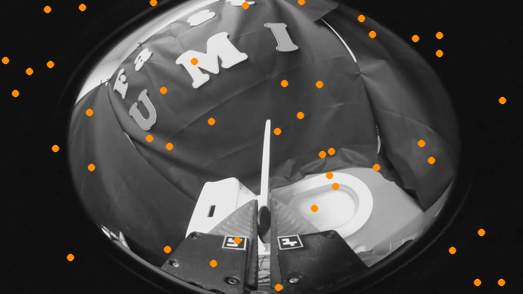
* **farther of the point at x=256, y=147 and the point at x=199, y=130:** The point at x=256, y=147.
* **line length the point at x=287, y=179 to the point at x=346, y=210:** 91.1 centimetres.
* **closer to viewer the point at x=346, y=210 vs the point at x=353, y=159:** The point at x=346, y=210.
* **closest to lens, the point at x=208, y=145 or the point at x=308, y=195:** The point at x=308, y=195.
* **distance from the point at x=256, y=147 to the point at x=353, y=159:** 91.3 centimetres.
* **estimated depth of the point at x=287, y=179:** 134.7 centimetres.
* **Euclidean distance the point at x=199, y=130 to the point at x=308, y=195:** 85.1 centimetres.
